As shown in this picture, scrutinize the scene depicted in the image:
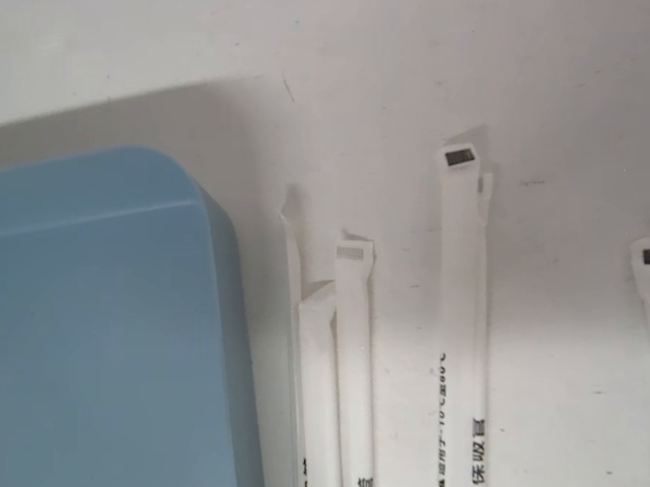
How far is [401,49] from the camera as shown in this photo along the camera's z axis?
187mm

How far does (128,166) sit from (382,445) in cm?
12.6

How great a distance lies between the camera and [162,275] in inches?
7.49

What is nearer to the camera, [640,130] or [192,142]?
[640,130]

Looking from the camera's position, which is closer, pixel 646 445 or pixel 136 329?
pixel 646 445

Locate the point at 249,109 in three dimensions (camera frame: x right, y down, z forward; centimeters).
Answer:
(-2.8, -4.6, 19.4)

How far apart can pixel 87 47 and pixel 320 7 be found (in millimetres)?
96

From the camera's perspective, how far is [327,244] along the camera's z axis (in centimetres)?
18.2

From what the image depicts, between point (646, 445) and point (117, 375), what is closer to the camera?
point (646, 445)

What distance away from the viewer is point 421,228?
177 millimetres

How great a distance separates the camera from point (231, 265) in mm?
173

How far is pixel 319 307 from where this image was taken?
0.584 feet

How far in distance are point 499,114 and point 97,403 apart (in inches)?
7.15

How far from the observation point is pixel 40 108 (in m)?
0.21

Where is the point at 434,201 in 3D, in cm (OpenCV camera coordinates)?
(3.9, -1.3, 17.8)

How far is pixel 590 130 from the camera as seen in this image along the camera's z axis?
0.563ft

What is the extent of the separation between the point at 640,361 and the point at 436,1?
137 mm

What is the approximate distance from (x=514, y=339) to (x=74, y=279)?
169 mm

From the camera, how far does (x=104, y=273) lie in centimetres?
19.5

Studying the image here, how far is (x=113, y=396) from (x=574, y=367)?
6.72 inches

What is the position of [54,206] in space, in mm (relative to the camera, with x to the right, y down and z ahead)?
(-105, -12, 195)
